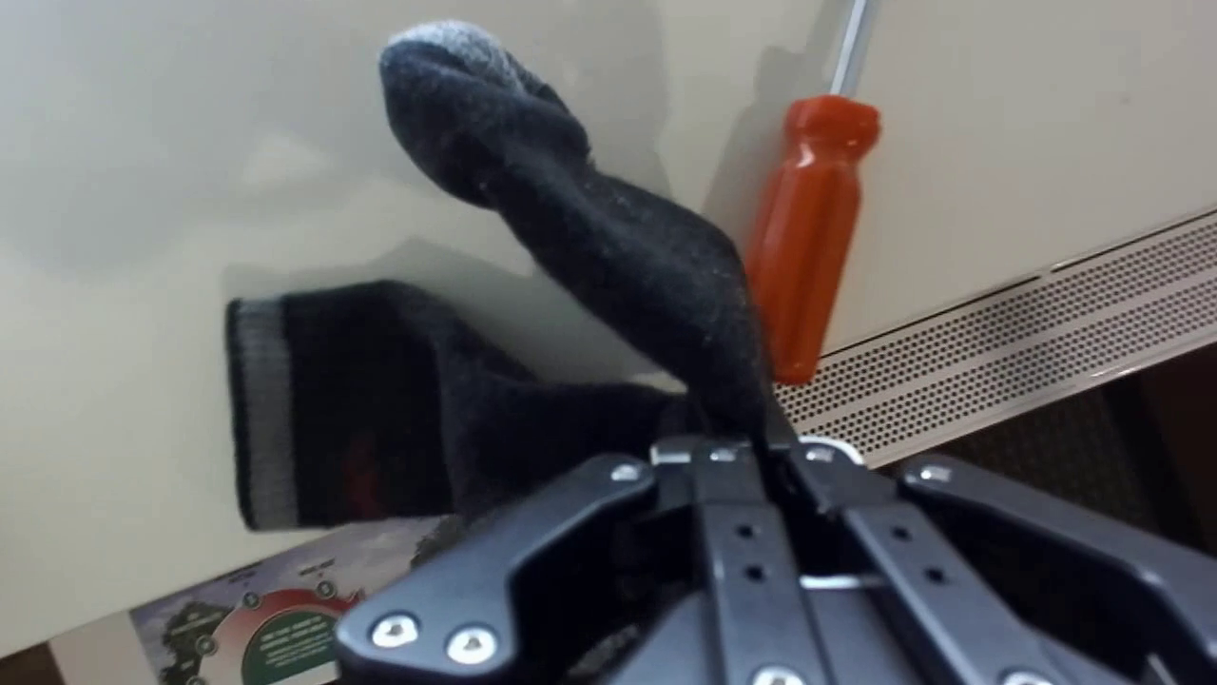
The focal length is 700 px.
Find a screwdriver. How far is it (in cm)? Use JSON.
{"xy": [809, 239], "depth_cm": 21.6}
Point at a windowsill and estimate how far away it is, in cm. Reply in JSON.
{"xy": [115, 410], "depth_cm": 22.6}
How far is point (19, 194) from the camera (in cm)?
21.9
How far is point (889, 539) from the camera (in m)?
0.096
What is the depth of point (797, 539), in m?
0.122
